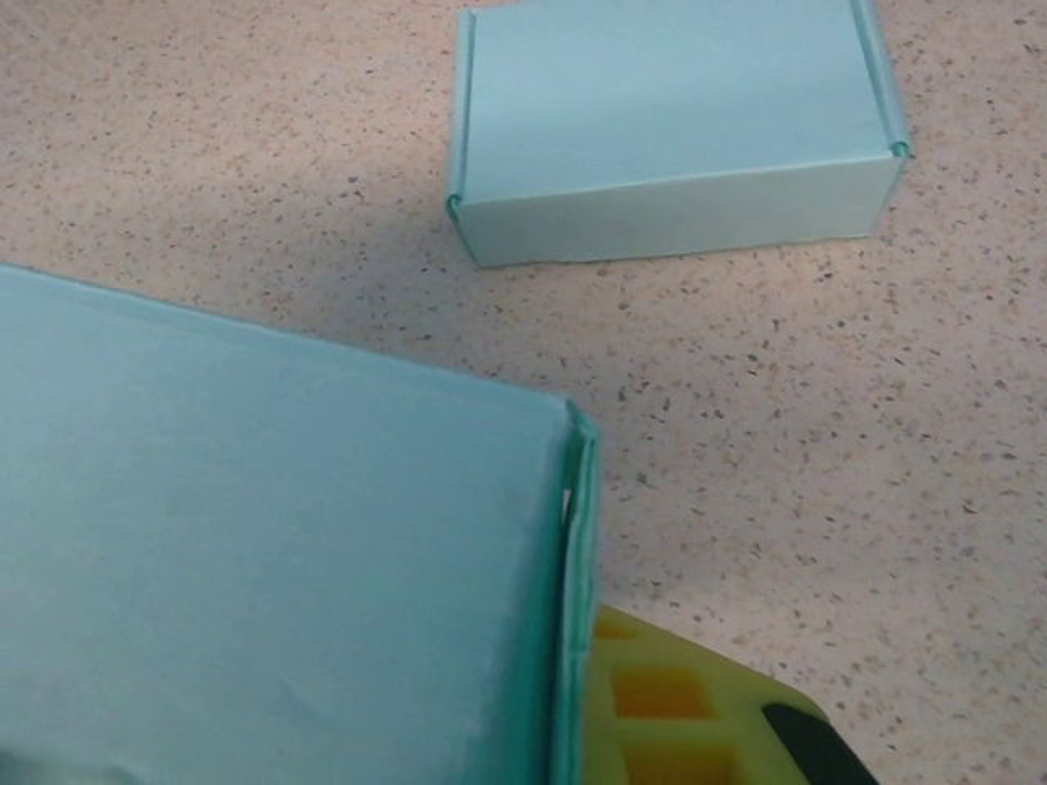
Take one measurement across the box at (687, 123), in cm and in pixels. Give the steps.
Actual size ≈ 15.2 cm
Edges: (451, 136), (902, 113)
Size in pixels = √((902 − 451)² + (136 − 113)²) = 452 px
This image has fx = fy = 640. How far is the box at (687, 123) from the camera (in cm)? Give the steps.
Distance = focal length × actual size ÷ size in pixels = 640 × 15.2 ÷ 452 = 21.5 cm
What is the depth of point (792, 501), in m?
0.20
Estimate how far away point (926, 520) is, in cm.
19.6
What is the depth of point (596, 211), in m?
0.23
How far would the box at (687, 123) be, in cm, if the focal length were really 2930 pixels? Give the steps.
Distance = focal length × actual size ÷ size in pixels = 2930 × 15.2 ÷ 452 = 98.5 cm
